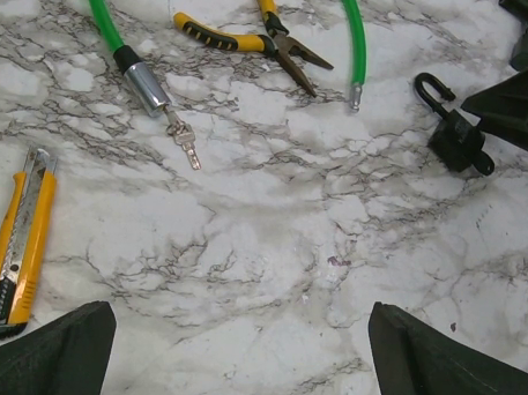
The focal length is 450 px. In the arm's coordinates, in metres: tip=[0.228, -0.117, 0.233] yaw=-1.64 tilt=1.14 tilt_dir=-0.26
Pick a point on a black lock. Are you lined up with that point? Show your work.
Black lock: at (456, 142)
Going straight down, the gripper lands at: (147, 343)
Error right in the image ≈ 0.304 m
Error up in the image ≈ 0.211 m
Image right, in the arm's axes = (cos(yaw), sin(yaw)) = (cos(-1.64), sin(-1.64)) = (-0.069, -0.998)
Image up, in the arm's axes = (-sin(yaw), cos(yaw)) = (0.998, -0.069)
Move = error right × image right + error up × image up = 0.304 × (-0.069, -0.998) + 0.211 × (0.998, -0.069) = (0.190, -0.318) m
New position = tip + move = (0.228, -0.117) + (0.190, -0.318) = (0.418, -0.435) m
Distance to move = √(0.190² + (-0.318)²) = 0.370 m
Lined up (within 0.02 m)? 0.370 ≥ 0.02, so no
